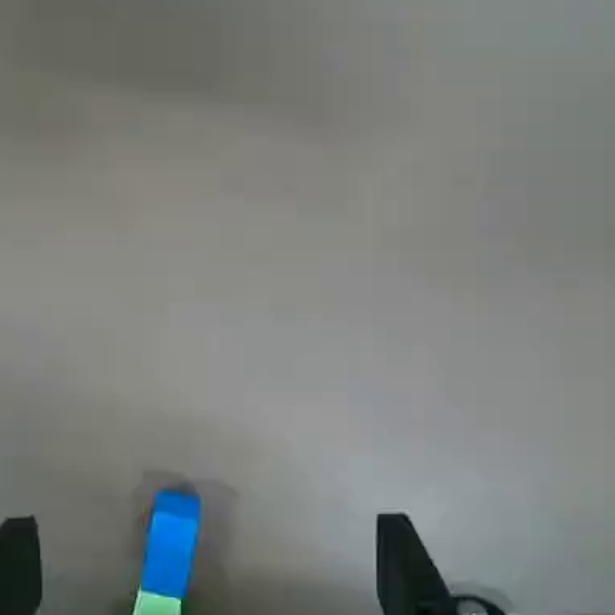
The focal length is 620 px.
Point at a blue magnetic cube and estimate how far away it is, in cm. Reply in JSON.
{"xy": [175, 511], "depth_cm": 25.5}
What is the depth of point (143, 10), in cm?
23.6
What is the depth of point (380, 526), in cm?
13.4
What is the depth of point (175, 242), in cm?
25.7
